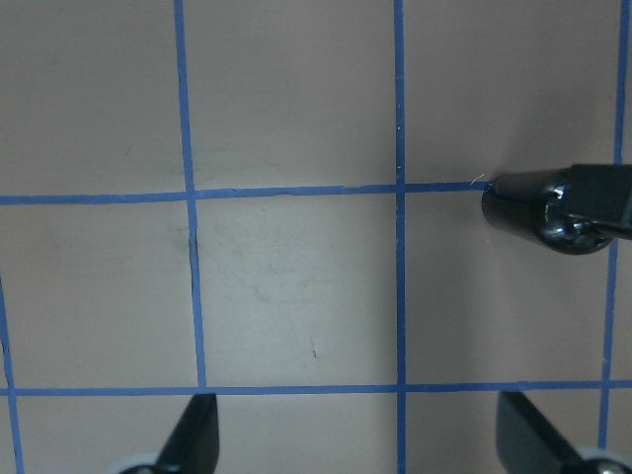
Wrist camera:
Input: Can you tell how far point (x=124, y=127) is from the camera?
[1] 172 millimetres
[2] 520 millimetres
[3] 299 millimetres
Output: 2
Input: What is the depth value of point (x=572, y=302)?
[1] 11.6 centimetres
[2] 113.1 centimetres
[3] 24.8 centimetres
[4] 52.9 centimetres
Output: 4
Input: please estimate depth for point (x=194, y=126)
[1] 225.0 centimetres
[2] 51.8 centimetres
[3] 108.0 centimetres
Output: 2
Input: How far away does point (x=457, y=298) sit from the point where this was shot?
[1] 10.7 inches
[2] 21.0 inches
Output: 2
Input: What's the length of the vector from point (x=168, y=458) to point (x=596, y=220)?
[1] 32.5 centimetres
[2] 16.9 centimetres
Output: 1
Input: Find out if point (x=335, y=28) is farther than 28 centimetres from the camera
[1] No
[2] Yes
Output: 2
